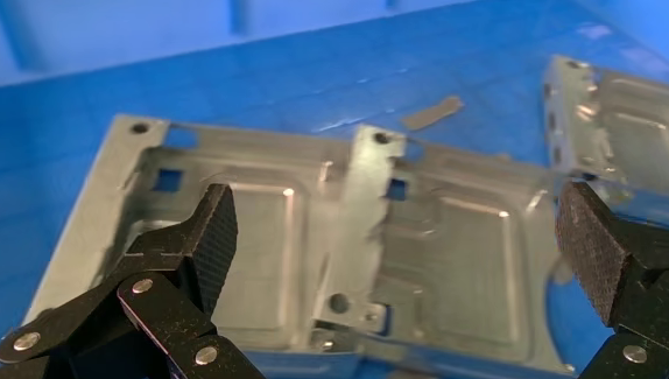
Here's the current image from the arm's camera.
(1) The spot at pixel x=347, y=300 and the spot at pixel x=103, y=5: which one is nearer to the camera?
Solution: The spot at pixel x=347, y=300.
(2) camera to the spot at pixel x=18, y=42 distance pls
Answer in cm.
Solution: 27.1 centimetres.
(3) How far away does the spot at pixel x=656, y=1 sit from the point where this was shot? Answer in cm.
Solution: 37.7 centimetres.
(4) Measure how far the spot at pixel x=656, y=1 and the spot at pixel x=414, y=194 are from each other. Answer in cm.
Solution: 28.5 centimetres.
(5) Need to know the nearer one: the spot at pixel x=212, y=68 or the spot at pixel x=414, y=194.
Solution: The spot at pixel x=414, y=194.
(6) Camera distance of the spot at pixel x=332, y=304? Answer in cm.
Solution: 19.3 centimetres.
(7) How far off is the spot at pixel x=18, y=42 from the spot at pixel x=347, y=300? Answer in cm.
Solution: 22.4 centimetres.
